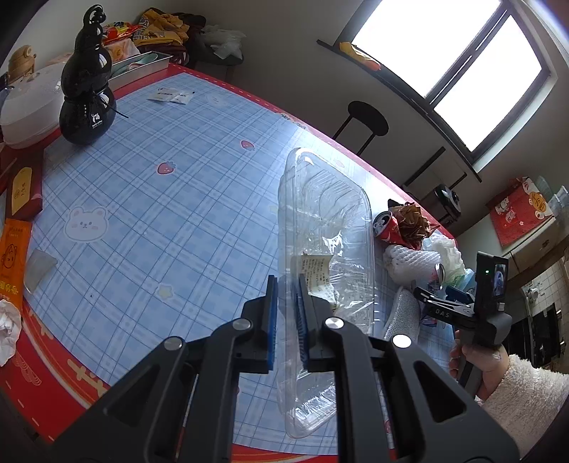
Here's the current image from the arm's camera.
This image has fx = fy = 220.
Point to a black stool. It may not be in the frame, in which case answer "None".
(366, 119)
